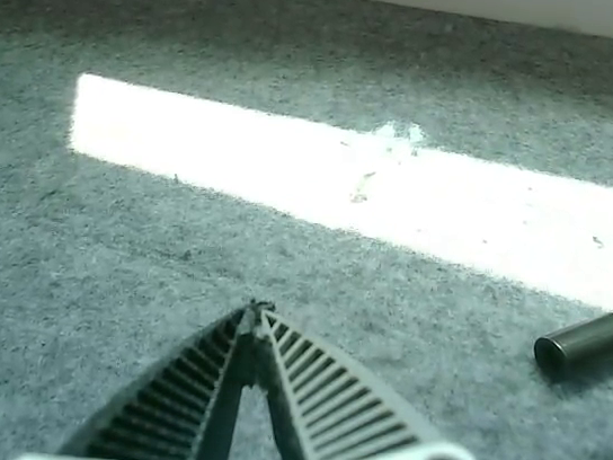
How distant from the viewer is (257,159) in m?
0.293

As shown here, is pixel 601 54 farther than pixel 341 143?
Yes

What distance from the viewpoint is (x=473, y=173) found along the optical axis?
0.289 m

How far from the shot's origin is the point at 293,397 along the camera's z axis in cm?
9.4

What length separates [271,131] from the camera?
31.1cm

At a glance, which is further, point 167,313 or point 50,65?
point 50,65

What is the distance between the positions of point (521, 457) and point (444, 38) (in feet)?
0.990

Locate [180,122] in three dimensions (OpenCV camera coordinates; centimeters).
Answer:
(-7.8, -6.7, 31.4)

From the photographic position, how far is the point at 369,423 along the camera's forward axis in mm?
87

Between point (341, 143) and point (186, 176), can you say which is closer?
point (186, 176)

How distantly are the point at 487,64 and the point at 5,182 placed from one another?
0.319 metres

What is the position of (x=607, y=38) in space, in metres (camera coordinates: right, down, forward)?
(0.226, -0.143, 0.392)

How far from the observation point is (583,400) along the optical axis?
7.99 inches

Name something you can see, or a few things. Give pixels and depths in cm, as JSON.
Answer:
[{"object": "lone sleeve", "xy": [586, 344], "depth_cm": 20.3}]

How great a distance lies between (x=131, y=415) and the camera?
88mm

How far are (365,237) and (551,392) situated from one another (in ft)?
0.340

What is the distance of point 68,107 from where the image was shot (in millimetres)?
322

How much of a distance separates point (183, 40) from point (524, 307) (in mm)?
299
